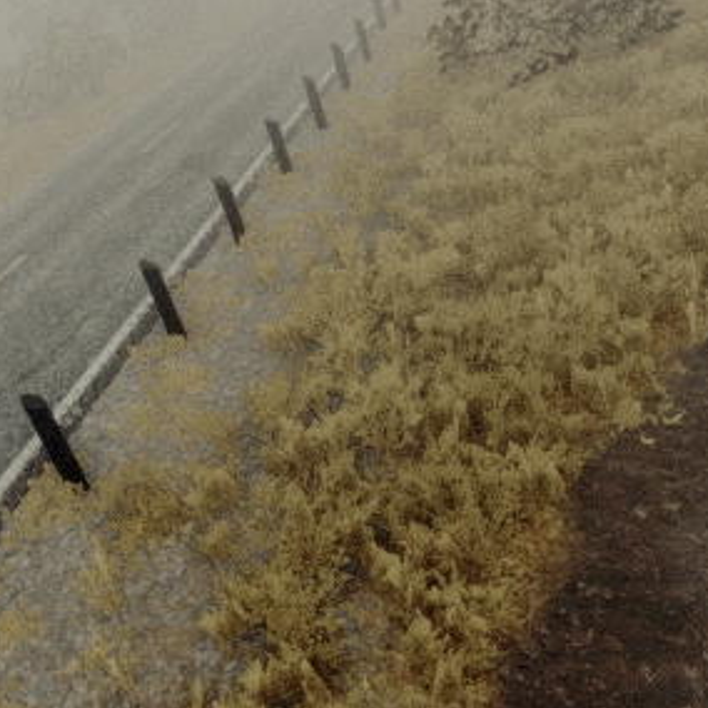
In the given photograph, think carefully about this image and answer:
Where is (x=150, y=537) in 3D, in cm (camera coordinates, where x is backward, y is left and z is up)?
(-610, 161, -143)

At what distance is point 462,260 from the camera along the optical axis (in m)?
8.80

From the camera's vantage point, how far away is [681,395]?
6.54 m

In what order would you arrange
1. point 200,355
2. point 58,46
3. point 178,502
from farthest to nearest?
point 58,46 > point 200,355 > point 178,502

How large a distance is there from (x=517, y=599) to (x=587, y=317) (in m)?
2.63

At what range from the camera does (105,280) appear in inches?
430

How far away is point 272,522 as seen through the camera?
19.8 ft

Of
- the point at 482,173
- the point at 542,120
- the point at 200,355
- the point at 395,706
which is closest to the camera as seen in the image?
the point at 395,706

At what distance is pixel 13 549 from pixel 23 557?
0.18 meters

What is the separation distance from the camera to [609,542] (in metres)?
5.48

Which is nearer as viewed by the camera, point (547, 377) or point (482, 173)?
point (547, 377)

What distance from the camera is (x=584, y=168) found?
10.2 m

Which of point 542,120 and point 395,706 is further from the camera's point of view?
point 542,120

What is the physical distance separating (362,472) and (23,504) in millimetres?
2960

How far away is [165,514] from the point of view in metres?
6.17

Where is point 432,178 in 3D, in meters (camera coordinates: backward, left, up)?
(-10.48, -0.90, 2.24)

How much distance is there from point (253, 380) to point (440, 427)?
2091 mm

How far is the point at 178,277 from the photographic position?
34.0 feet

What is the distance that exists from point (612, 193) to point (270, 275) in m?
3.78

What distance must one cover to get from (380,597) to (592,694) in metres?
1.30

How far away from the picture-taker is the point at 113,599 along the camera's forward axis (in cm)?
553

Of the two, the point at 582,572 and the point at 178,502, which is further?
the point at 178,502
